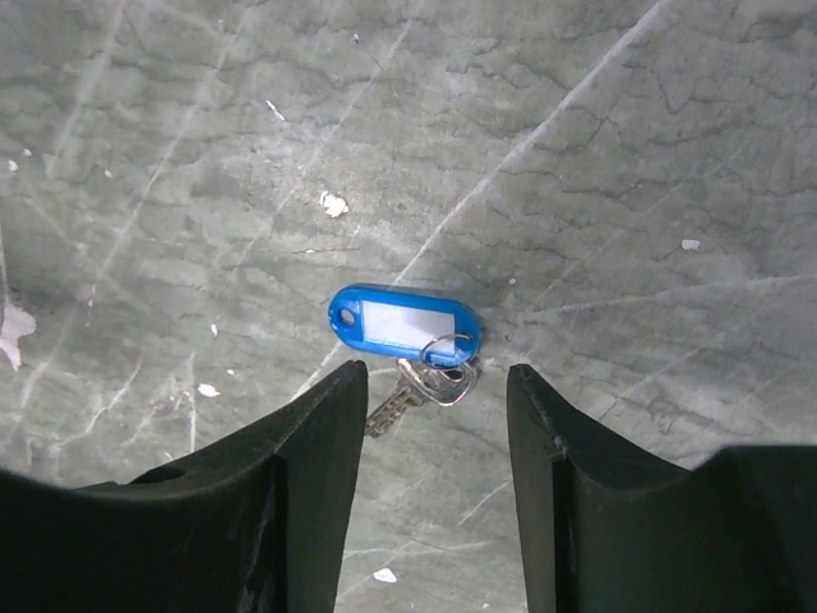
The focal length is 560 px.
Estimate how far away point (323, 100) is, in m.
0.147
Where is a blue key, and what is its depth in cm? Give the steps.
Location: (415, 326)
Edges: (330, 308), (478, 340)
Apparent size = sqrt((478 - 330)^2 + (340 - 308)^2) = 151 px
Physical size: about 4.8 cm
Distance = focal length * physical size / apparent size = 560 * 4.8 / 151 = 17.8 cm
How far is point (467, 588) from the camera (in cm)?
22.5
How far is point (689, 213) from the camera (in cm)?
14.0
